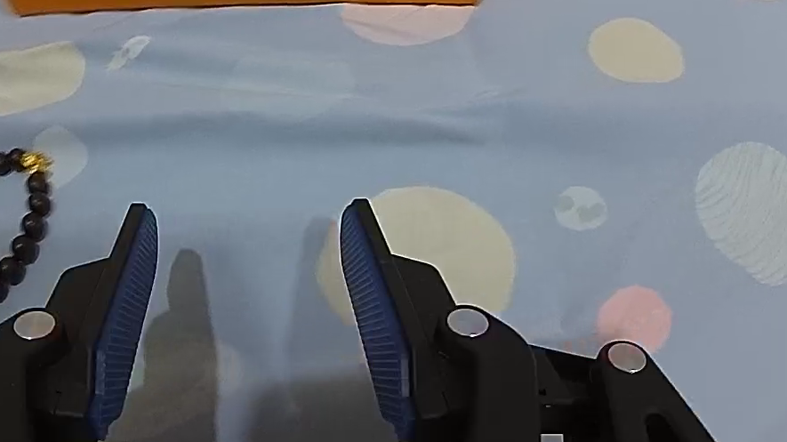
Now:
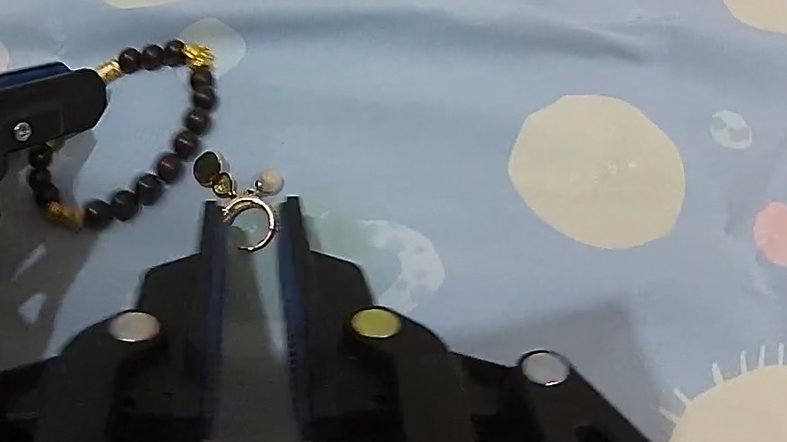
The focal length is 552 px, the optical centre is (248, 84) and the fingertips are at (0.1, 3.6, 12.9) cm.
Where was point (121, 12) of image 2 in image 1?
out of view
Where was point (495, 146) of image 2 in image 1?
[304, 250]
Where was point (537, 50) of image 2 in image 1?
[361, 143]
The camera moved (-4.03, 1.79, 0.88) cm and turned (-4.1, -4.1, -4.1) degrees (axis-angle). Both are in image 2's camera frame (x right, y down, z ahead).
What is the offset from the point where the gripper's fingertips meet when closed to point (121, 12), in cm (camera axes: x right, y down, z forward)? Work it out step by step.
In image 1: out of view, so can't triangulate
Depth by eye ≈ 20.0 cm
Right of the camera = (x - centre x) · depth / focal length = (121 - 248) · 20.0 / 552 = -4.6 cm
Down from the camera = (y - centre y) · depth / focal length = (12 - 84) · 20.0 / 552 = -2.6 cm
Offset = (right, down, depth) - fingertips = (-4.6, -2.6, 20.0) - (0.1, 3.6, 12.9) = (-4.7, -6.2, 7.1) cm
Between the fingers? no
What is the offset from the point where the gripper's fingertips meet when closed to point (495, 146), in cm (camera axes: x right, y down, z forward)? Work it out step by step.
In image 1: (304, 250)
Lens distortion: too large to triangulate
Depth by eye ≈ 12.7 cm
Right of the camera ≈ 6.2 cm
Down from the camera ≈ 1.5 cm
Offset = (right, down, depth) - fingertips = (6.2, 1.5, 12.7) - (0.1, 3.6, 12.9) = (6.1, -2.1, -0.2) cm
Between the fingers? no
